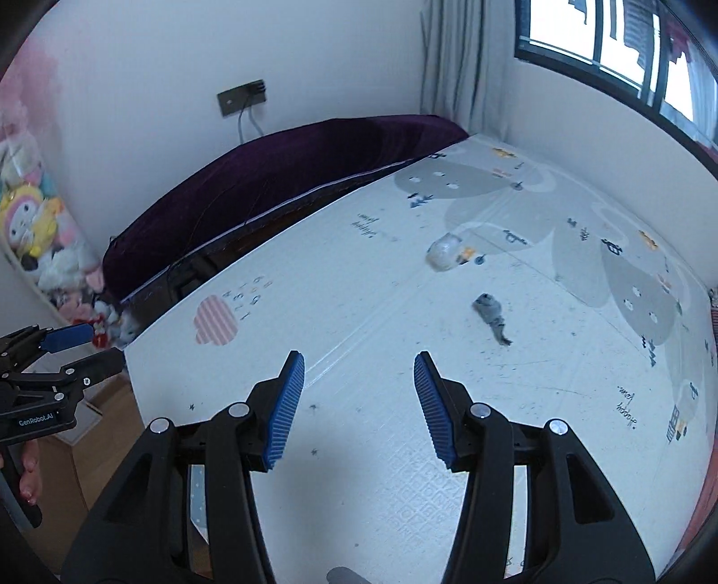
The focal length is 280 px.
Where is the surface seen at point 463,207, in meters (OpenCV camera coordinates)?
(0.304, -0.235, 0.735)

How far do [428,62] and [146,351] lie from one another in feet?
5.35

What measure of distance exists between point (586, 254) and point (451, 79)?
100.6 cm

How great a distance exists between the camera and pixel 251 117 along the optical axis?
30.01 inches

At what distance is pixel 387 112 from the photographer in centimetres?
112.3

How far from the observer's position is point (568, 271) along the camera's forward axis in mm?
563

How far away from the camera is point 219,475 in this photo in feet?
0.16

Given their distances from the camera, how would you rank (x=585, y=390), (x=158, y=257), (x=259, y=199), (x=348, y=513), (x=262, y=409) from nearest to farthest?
(x=262, y=409), (x=348, y=513), (x=585, y=390), (x=158, y=257), (x=259, y=199)

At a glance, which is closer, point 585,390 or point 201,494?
point 201,494

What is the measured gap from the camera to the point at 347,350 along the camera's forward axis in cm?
49.1

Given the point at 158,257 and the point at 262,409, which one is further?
the point at 158,257

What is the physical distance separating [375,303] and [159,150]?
801mm

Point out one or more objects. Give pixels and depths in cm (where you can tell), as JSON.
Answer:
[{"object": "dark purple cushion", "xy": [278, 180], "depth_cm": 71.2}, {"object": "twisted grey scrap", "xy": [492, 315], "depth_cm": 48.6}, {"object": "crumpled clear plastic wrapper", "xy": [444, 253]}]

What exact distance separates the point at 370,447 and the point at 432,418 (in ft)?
1.17

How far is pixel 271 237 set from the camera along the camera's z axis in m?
0.79

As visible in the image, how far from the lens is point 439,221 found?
2.294ft

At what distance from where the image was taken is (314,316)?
21.36 inches

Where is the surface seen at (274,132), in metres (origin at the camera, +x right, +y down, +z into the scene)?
(-0.294, -0.547, 0.826)
